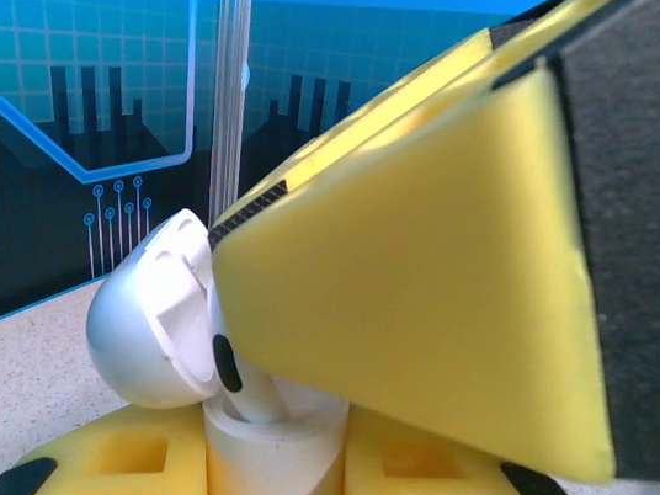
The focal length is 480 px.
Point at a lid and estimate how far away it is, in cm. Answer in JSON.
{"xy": [148, 320], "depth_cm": 5.6}
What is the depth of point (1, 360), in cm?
51.8
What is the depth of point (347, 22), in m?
0.702
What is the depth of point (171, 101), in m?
0.759
